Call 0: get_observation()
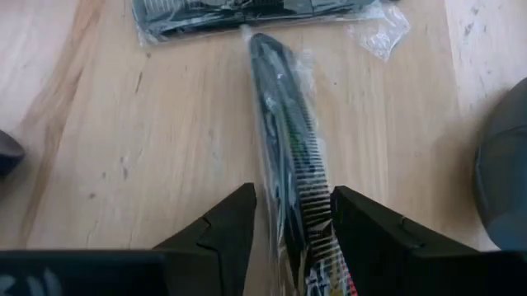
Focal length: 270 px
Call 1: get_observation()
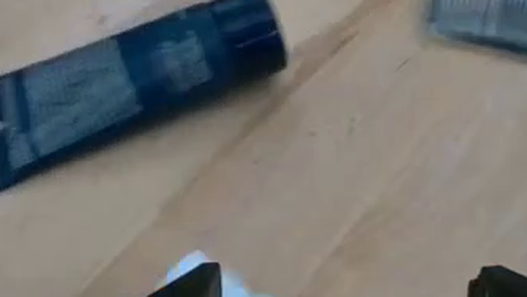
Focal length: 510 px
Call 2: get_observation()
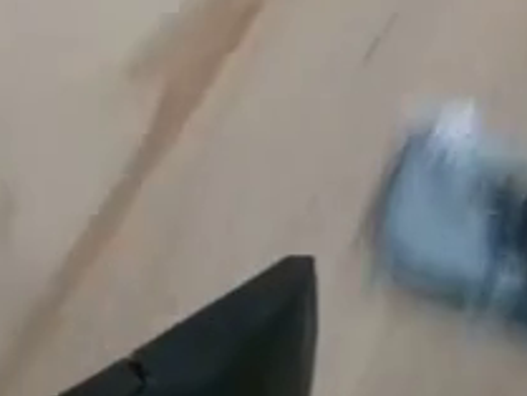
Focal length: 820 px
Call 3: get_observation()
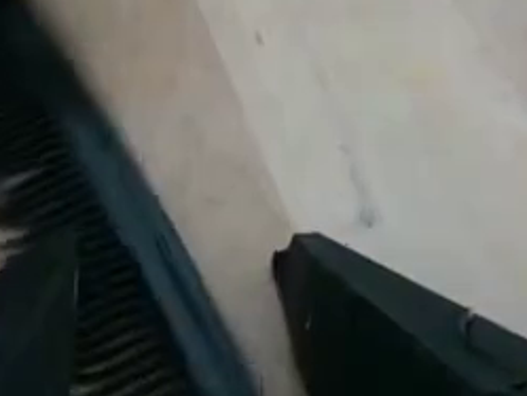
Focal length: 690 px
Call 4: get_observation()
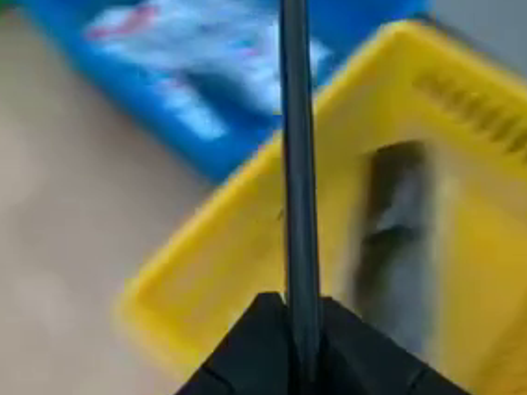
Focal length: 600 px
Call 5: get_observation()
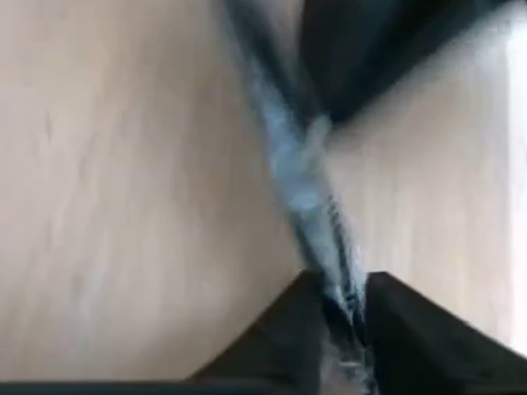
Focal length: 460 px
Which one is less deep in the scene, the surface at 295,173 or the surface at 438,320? surface at 438,320
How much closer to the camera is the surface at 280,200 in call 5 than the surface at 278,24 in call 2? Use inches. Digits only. 1.7
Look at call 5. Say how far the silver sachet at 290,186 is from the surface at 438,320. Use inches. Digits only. 1.9
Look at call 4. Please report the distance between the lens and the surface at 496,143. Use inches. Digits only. 9.1
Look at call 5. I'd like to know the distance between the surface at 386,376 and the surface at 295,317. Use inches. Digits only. 0.9
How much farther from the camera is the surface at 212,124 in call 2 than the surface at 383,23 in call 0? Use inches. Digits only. 1.7
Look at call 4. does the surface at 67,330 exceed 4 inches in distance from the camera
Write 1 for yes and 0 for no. 1
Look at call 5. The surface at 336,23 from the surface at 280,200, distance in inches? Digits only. 1.7
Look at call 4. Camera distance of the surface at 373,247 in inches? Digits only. 9.0
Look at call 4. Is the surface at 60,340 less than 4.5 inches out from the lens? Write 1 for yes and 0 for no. 0
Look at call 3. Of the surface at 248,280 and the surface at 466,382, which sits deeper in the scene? surface at 248,280
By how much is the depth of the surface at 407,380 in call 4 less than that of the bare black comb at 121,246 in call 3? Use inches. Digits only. 1.1
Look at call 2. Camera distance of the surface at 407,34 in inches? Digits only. 6.5
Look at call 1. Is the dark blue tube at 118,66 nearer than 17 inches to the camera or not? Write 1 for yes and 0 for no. 1
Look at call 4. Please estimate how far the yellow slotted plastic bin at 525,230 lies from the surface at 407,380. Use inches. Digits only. 7.4
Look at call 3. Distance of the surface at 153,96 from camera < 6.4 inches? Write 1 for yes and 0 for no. 1
